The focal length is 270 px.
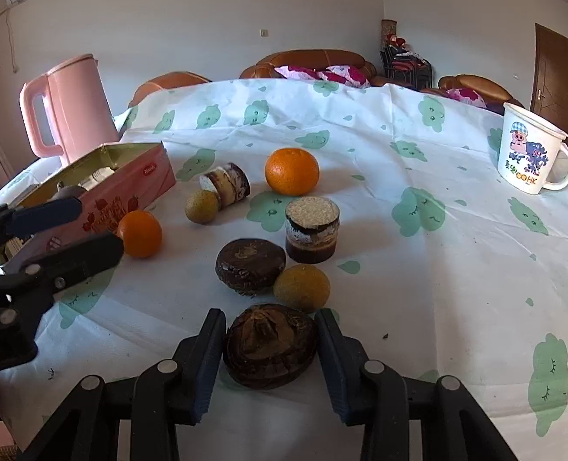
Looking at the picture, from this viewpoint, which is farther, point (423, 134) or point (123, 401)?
point (423, 134)

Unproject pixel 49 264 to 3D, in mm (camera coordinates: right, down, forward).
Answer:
(-95, 12, 75)

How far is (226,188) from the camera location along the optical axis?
204 millimetres

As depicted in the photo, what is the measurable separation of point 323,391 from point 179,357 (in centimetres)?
6.5

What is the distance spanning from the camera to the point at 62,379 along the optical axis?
0.314 feet

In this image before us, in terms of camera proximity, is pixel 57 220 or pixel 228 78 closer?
pixel 57 220

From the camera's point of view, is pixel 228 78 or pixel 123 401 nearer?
pixel 123 401

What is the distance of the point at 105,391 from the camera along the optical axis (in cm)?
5.6

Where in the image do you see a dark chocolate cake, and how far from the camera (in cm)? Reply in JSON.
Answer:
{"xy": [251, 265], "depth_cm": 13.6}

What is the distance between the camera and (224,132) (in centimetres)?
38.0

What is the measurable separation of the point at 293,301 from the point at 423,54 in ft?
15.450

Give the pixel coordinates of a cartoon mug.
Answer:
(531, 154)

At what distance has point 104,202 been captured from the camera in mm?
189

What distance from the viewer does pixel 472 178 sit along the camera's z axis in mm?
248

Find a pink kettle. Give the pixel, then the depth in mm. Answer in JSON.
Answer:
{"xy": [65, 108], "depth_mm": 324}

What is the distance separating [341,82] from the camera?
243.7 centimetres

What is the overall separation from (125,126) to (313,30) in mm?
3283

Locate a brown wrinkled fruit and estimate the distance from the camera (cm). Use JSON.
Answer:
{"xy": [269, 350], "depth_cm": 9.4}

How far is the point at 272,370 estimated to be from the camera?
0.301 ft

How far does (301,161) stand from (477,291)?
0.539 feet

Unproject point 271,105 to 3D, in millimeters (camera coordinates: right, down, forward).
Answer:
(-19, -210, 408)
